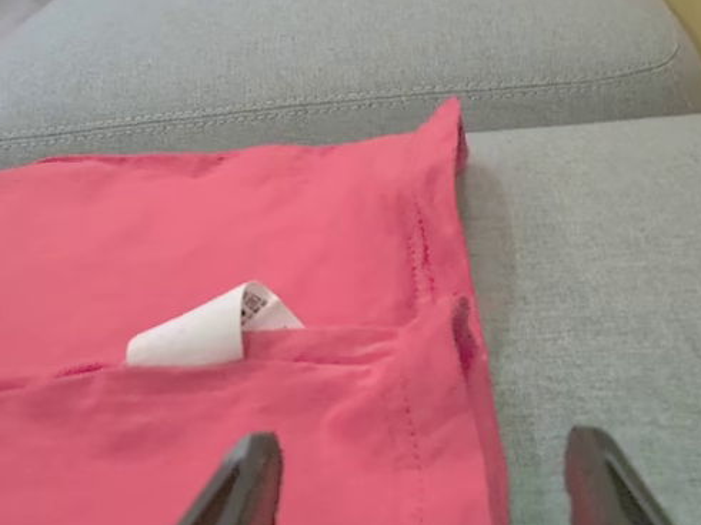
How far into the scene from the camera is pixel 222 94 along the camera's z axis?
47.3 centimetres

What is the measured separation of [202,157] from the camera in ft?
0.964

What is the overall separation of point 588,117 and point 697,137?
0.556 ft

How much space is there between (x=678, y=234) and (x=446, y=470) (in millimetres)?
125

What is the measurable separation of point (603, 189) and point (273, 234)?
11.3cm

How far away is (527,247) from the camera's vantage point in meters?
0.212

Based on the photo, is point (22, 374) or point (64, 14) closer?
point (22, 374)

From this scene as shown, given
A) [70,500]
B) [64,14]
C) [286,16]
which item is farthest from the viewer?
[64,14]

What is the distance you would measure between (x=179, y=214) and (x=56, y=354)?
0.079m

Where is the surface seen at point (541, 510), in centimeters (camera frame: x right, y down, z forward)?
(3.8, 4.9, 13.2)

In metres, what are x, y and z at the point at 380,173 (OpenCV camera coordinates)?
(0.010, -0.028, 0.237)

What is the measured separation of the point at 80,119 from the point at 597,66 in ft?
1.068

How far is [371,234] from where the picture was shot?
0.212 meters

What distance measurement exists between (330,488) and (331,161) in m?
0.164

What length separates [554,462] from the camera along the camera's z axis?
14.1 cm

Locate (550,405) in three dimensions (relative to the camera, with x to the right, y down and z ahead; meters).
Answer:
(0.045, 0.032, 0.154)

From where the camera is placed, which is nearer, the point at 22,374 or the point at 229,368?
the point at 229,368

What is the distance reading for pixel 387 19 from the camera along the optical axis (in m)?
0.494

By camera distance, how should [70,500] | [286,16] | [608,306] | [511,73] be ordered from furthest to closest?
[286,16] → [511,73] → [608,306] → [70,500]

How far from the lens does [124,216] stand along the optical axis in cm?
26.0

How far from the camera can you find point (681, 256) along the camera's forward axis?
19.9 centimetres

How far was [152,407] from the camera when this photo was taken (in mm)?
160

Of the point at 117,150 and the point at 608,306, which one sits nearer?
the point at 608,306
